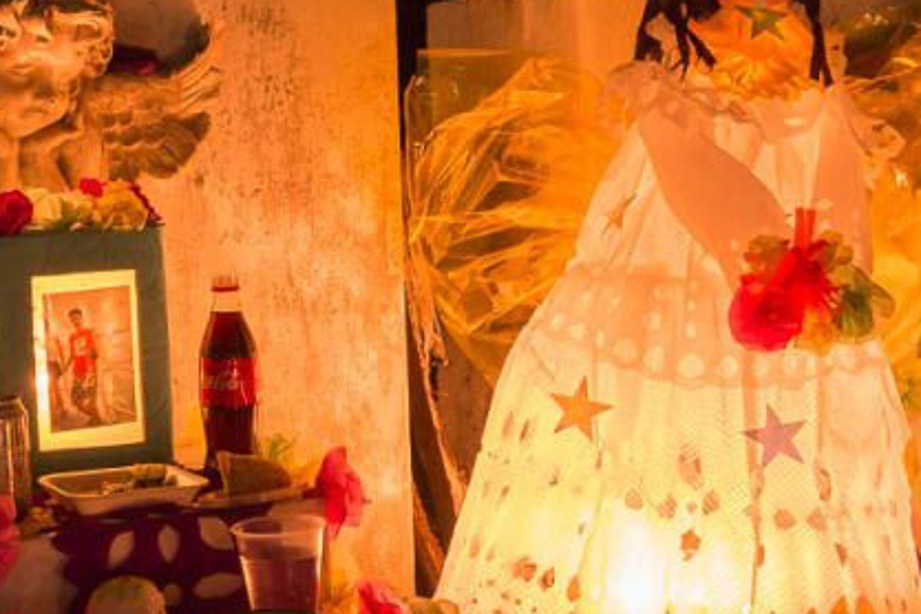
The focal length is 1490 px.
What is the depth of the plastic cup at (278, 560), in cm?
291.2
